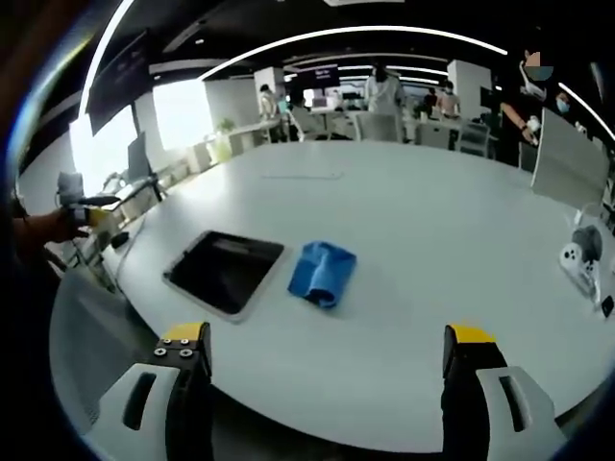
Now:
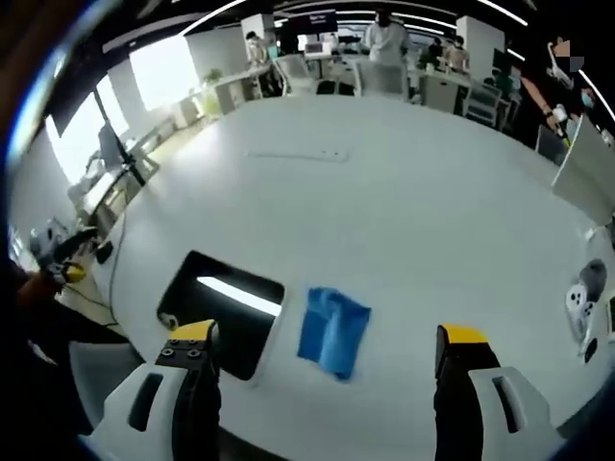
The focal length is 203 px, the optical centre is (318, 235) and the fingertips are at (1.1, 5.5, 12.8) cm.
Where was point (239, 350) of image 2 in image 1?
[234, 291]
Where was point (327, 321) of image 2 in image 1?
[317, 265]
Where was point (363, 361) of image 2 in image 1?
[350, 297]
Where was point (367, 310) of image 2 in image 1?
[353, 256]
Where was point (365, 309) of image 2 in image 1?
[351, 255]
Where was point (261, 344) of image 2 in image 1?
[255, 285]
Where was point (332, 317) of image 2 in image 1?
[321, 258]
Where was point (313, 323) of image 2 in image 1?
[305, 268]
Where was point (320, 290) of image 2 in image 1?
[312, 244]
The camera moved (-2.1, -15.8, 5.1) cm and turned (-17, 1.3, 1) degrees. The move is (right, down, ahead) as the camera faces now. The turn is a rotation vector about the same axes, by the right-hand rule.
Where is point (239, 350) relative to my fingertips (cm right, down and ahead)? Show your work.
Same point in image 1: (234, 291)
Lens distortion: too large to triangulate
Depth by eye ~ 23.5 cm
Right of the camera ~ -10.9 cm
Down from the camera ~ 16.0 cm
Offset = (right, down, depth) - fingertips = (-10.9, 16.0, 23.5) - (1.1, 5.5, 12.8) = (-12.0, 10.5, 10.7) cm
Is that point where the fingertips would close? no
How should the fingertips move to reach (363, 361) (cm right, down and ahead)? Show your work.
Same point in image 1: (350, 297)
Lens distortion: too large to triangulate
Depth by eye ~ 22.0 cm
Right of the camera ~ 5.8 cm
Down from the camera ~ 16.2 cm
Offset = (right, down, depth) - fingertips = (5.8, 16.2, 22.0) - (1.1, 5.5, 12.8) = (4.7, 10.7, 9.2) cm
Is that point where the fingertips would close? no
